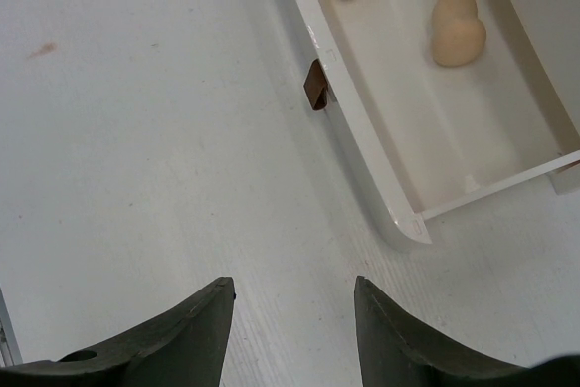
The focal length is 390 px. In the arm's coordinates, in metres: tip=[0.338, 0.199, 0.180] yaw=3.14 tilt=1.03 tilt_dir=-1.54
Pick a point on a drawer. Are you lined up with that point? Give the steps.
Drawer: at (436, 138)
Going straight down, the gripper lands at: (314, 294)
Gap right in the picture ≈ 0.097 m
Gap up in the picture ≈ 0.122 m
Picture right, in the arm's axes = (cos(yaw), sin(yaw)) = (cos(3.14), sin(3.14)) = (-1.000, 0.002)
Picture up, in the arm's axes = (-sin(yaw), cos(yaw)) = (-0.002, -1.000)
Move = gap right · picture right + gap up · picture up = 0.097 · (-1.000, 0.002) + 0.122 · (-0.002, -1.000) = (-0.097, -0.122) m
New position = tip + move = (0.338, 0.199) + (-0.097, -0.122) = (0.241, 0.077) m
Distance to move = √((-0.097)² + (-0.122)²) = 0.156 m
Lined up (within 0.02 m)? 0.156 ≥ 0.02, so no
